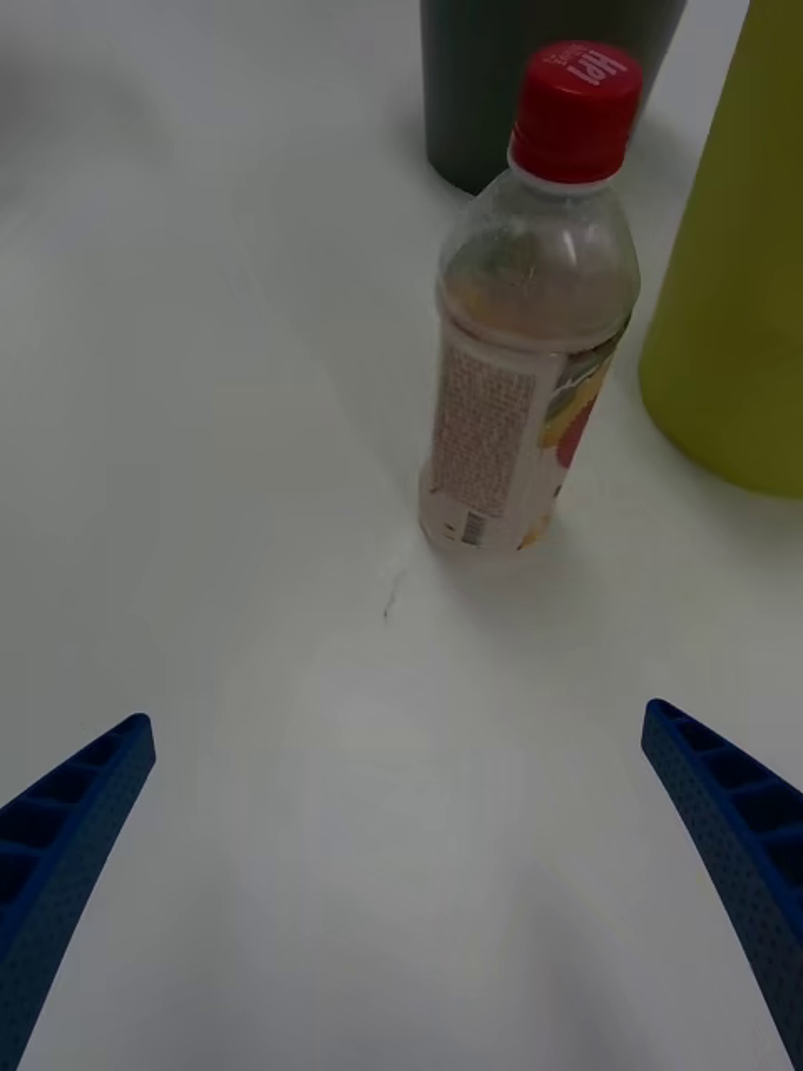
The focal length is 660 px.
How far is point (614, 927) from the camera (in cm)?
24.4
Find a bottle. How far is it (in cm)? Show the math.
Location: (532, 320)
Opposite edges: (436, 289), (635, 306)
Size in the image = √((635 − 436)² + (306 − 289)²) = 200 px
True size ≈ 6.3 cm
Depth = focal length × true size / size in the image = 660 × 6.3 / 200 = 20.8 cm
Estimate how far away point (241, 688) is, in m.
0.28
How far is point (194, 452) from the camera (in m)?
0.35
